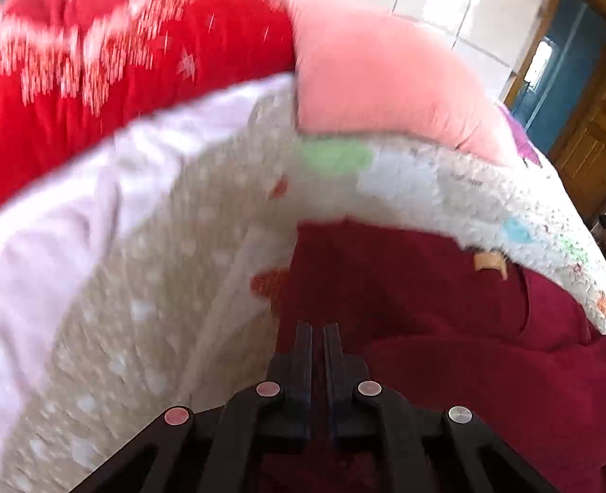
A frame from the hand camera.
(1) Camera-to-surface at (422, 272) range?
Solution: approximately 21.1 centimeters
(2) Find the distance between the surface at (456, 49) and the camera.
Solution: approximately 136.0 centimeters
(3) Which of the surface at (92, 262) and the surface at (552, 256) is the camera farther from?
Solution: the surface at (552, 256)
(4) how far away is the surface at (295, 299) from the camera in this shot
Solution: approximately 17.3 centimeters
